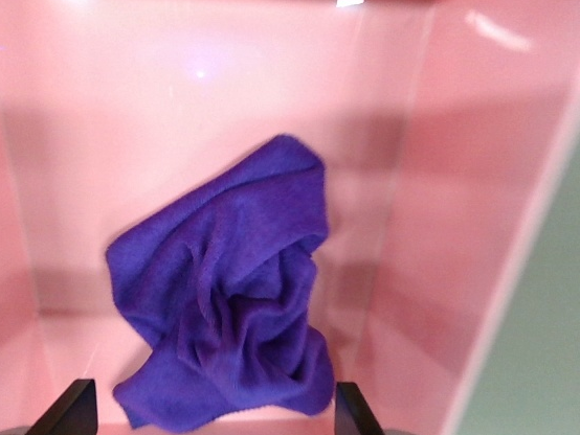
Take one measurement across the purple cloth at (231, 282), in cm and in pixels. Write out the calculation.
True span ~ 12.0 cm
Edge pixels: (113, 289), (313, 278)
Span in pixels = sqrt((313 - 113)**2 + (289 - 278)**2) = 200 px
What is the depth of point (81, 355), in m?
0.28
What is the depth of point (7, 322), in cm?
22.6
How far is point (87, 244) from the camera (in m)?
0.24
